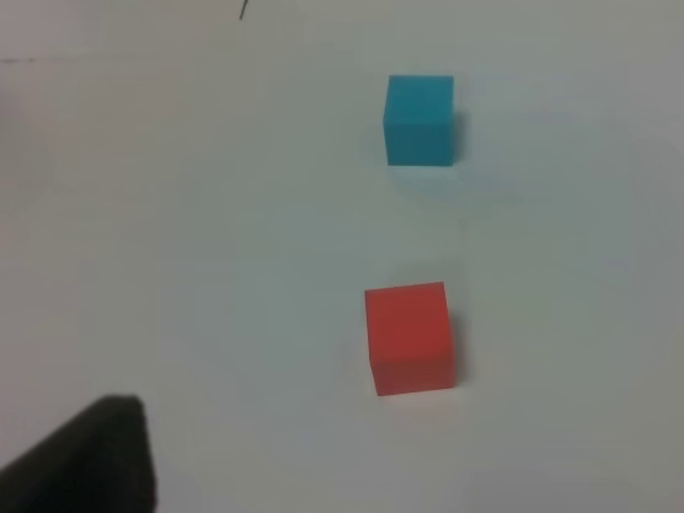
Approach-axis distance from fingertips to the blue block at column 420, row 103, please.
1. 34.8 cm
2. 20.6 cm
1

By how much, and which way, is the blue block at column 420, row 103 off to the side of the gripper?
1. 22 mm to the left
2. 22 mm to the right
2

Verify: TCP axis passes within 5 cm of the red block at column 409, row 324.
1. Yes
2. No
2

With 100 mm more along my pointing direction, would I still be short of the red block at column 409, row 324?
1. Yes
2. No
1

